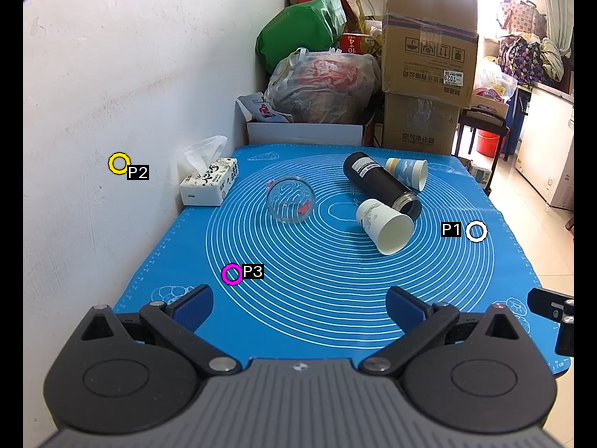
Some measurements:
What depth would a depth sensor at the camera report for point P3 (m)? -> 0.370m
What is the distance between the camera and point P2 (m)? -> 0.338m
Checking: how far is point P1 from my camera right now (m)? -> 0.414m
